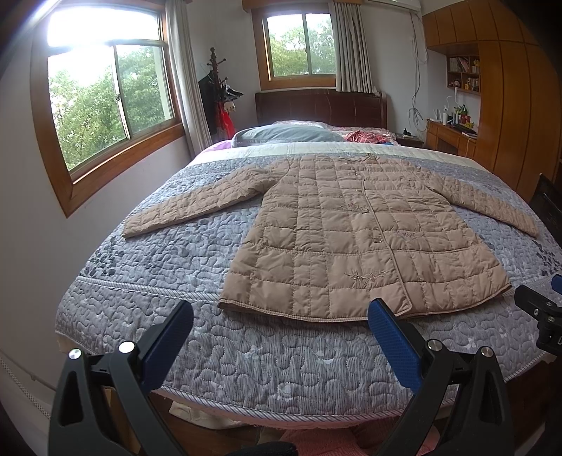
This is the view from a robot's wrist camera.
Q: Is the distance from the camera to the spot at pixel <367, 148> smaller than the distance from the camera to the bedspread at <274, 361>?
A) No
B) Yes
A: A
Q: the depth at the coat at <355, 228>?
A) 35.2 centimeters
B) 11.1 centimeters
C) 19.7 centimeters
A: A
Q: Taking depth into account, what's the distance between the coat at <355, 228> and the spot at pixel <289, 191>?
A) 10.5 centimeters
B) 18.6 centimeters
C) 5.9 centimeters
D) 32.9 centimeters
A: B
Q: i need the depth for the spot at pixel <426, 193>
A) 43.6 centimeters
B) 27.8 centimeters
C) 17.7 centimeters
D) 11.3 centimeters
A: A
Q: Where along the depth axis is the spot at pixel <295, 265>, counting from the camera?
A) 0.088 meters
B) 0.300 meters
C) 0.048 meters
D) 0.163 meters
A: B
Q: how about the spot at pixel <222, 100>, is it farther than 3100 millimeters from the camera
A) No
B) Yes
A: A
